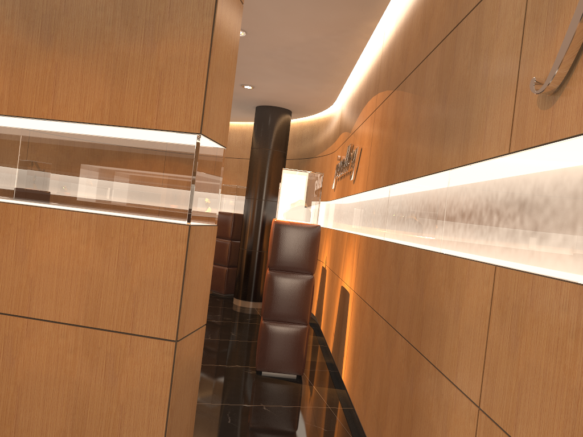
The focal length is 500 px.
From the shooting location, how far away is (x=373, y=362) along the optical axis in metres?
3.52

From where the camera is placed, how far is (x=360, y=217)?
188 inches

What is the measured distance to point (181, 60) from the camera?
7.34 ft

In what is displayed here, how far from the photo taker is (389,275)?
334cm

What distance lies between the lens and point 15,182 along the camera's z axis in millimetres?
2351

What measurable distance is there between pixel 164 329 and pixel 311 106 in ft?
20.2

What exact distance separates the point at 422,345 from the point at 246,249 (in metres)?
5.93

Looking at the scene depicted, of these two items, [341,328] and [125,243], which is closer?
[125,243]

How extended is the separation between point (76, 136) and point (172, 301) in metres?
0.88

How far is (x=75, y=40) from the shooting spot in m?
2.31

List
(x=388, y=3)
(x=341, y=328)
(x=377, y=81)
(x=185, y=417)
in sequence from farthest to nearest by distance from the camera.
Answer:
1. (x=341, y=328)
2. (x=377, y=81)
3. (x=388, y=3)
4. (x=185, y=417)

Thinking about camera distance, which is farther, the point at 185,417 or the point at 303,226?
the point at 303,226

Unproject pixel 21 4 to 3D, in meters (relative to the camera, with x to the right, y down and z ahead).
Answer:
(-1.26, -1.00, 2.36)

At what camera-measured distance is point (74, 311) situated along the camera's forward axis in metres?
2.29

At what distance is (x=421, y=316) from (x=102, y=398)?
5.16 feet

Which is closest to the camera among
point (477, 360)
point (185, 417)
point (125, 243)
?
point (477, 360)

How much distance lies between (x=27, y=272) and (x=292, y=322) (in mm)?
2911

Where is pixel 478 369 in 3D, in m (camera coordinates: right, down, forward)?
(0.69, 0.55, 1.85)

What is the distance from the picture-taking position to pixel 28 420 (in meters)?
2.32

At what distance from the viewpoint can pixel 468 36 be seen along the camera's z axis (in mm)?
2373

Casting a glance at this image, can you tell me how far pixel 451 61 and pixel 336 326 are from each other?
3439 mm

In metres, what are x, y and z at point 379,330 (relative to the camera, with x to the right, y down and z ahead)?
(0.60, 0.76, 3.45)
